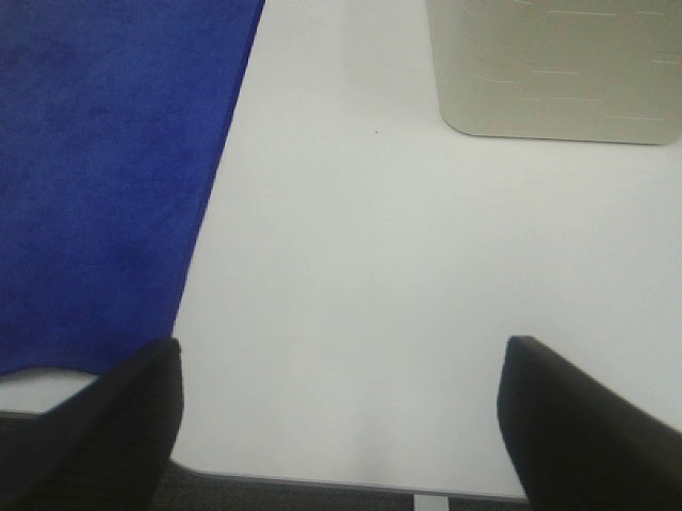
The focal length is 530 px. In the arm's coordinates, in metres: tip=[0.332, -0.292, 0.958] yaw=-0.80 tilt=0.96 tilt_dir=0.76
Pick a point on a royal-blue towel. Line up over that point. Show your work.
Royal-blue towel: at (119, 89)
Where the gripper would land: (325, 508)
Error right in the image ≈ -0.176 m
Error up in the image ≈ 0.316 m
Image right, in the arm's axes = (cos(yaw), sin(yaw)) = (cos(-0.80), sin(-0.80)) = (0.697, -0.717)
Image up, in the arm's axes = (-sin(yaw), cos(yaw)) = (0.717, 0.697)
Move = error right * image right + error up * image up = -0.176 * (0.697, -0.717) + 0.316 * (0.717, 0.697) = (0.104, 0.346) m
Target = tip + move = (0.332, -0.292) + (0.104, 0.346) = (0.436, 0.054) m
Distance to move = sqrt(0.104^2 + 0.346^2) = 0.361 m
Lined up before moving (within 0.02 m)? 0.361 >= 0.02, so no
